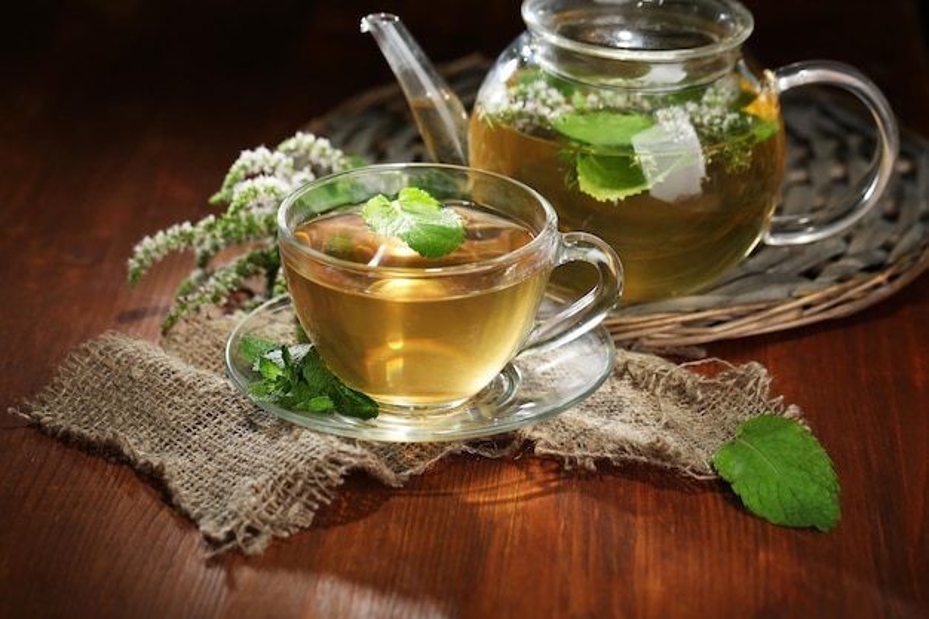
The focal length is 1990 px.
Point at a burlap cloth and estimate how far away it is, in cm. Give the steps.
Pixel: (306, 465)
Opposite edges: (15, 411), (799, 411)
Size in pixels = 799 - 15 = 784 px
Actual size ≈ 28.3 cm
Distance from the camera = focal length × actual size / size in pixels = 1990 × 28.3 / 784 = 71.8 cm
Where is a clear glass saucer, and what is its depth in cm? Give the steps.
Pixel: (457, 423)
Opposite edges: (232, 379), (594, 391)
Size in pixels = √((594 - 232)² + (391 - 379)²) = 362 px
Actual size ≈ 13.3 cm
Distance from the camera = focal length × actual size / size in pixels = 1990 × 13.3 / 362 = 73.1 cm
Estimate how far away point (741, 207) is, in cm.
79.8
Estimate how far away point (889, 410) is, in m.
0.77
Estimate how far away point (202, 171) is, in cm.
98.4
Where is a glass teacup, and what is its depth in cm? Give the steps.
Pixel: (441, 297)
Opposite edges: (287, 276), (619, 291)
Size in pixels = √((619 - 287)² + (291 - 276)²) = 332 px
Actual size ≈ 11.9 cm
Distance from the camera = focal length × actual size / size in pixels = 1990 × 11.9 / 332 = 71.3 cm
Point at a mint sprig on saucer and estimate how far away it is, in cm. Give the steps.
Pixel: (301, 380)
Opposite edges: (241, 348), (376, 416)
Size in pixels = √((376 - 241)² + (416 - 348)²) = 151 px
Actual size ≈ 5.4 cm
Distance from the camera = focal length × actual size / size in pixels = 1990 × 5.4 / 151 = 71.2 cm
